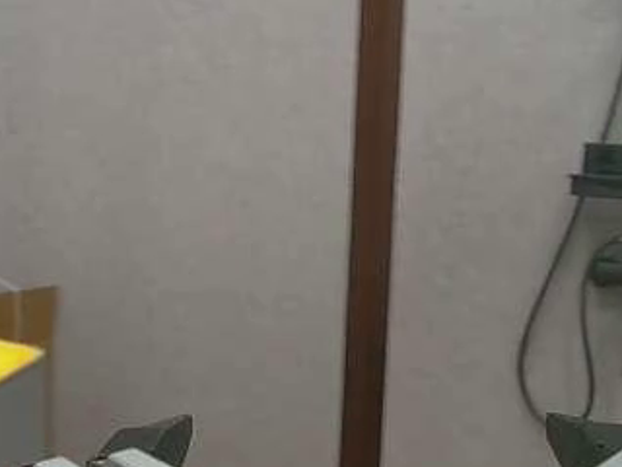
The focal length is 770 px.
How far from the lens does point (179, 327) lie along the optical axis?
6.283 ft

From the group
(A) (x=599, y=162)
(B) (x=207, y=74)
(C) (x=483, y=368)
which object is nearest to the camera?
(A) (x=599, y=162)

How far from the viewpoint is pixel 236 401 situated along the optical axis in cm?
185.5

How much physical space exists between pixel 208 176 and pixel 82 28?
0.541 metres

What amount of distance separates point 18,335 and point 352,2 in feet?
3.798

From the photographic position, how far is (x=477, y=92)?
62.26 inches

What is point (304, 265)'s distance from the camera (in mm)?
1764

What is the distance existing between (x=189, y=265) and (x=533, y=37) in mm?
955

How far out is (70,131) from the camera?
6.676 feet

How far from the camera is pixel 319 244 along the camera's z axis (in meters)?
1.745

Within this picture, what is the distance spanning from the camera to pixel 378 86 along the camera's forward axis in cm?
80.9

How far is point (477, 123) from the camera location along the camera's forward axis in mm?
1584

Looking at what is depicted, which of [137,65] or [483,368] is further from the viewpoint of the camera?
[137,65]

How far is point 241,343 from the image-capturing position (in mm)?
1843

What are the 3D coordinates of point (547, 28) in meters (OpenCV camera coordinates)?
(0.471, -0.408, 1.518)

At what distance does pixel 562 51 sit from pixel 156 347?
118.7 centimetres

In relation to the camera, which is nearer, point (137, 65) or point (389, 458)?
point (389, 458)

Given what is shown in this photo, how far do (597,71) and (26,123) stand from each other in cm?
146.5

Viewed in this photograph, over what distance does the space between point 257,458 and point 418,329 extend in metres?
0.526

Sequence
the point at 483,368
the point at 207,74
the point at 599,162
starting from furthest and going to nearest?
the point at 207,74, the point at 483,368, the point at 599,162

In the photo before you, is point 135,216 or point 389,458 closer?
point 389,458

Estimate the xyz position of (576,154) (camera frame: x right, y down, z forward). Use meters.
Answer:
(0.526, -0.155, 1.503)

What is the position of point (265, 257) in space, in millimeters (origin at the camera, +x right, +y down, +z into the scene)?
(-106, 58, 1805)
